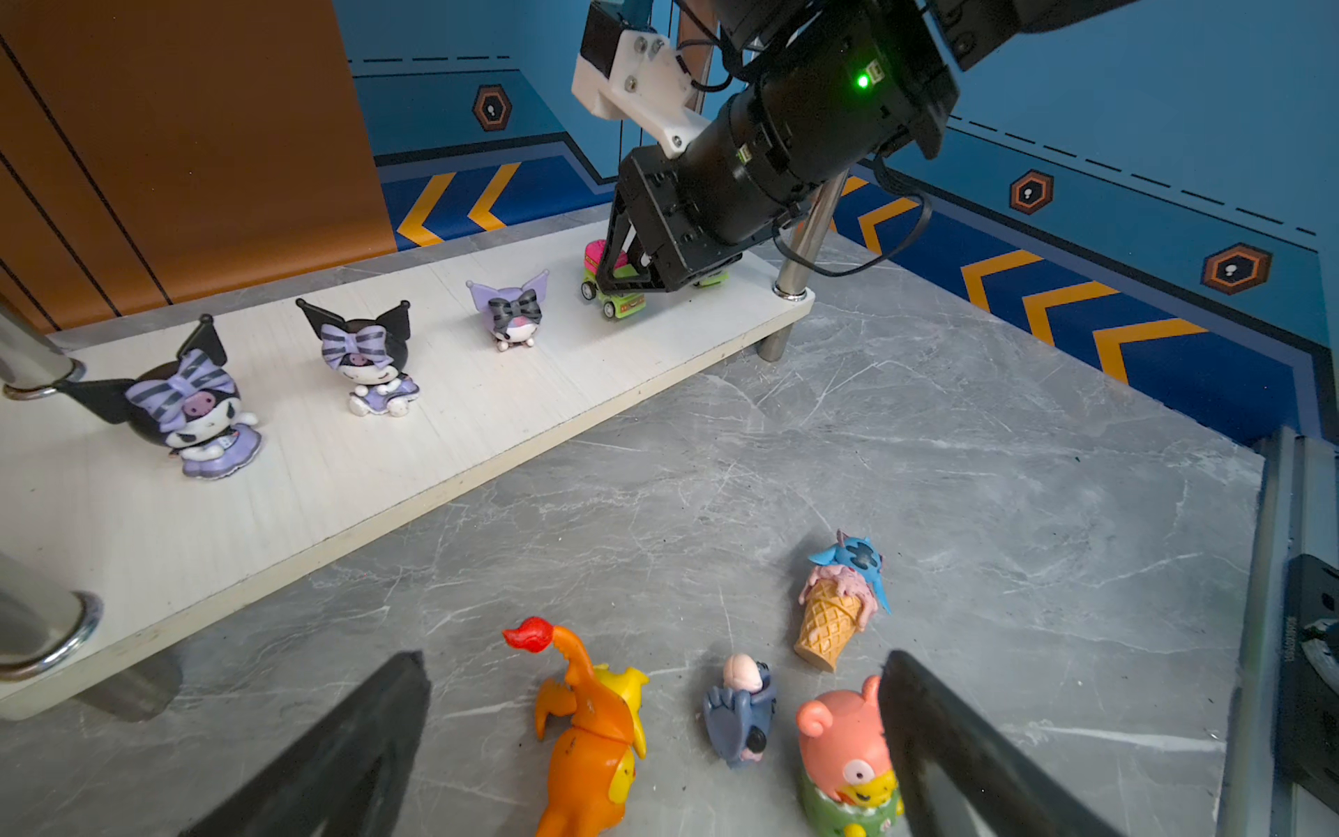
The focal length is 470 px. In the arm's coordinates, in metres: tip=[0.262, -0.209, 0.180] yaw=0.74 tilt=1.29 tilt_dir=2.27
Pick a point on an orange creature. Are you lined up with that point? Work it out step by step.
Orange creature: pixel (590, 747)
Going straight down, the gripper lands at: (607, 816)
Error right in the picture ≈ -0.009 m
Error up in the picture ≈ 0.020 m
Picture right, in the arm's axes = (cos(yaw), sin(yaw)) = (cos(0.74), sin(0.74)) = (0.738, 0.674)
Picture up, in the arm's axes = (-sin(yaw), cos(yaw)) = (-0.674, 0.738)
Move = error right * picture right + error up * picture up = -0.009 * (0.738, 0.674) + 0.020 * (-0.674, 0.738) = (-0.020, 0.009) m
New position = tip + move = (0.262, -0.209) + (-0.020, 0.009) = (0.242, -0.200) m
Length of the move = sqrt((-0.020)^2 + 0.009^2) = 0.022 m
Lined up (within 0.02 m)? 0.022 >= 0.02, so no
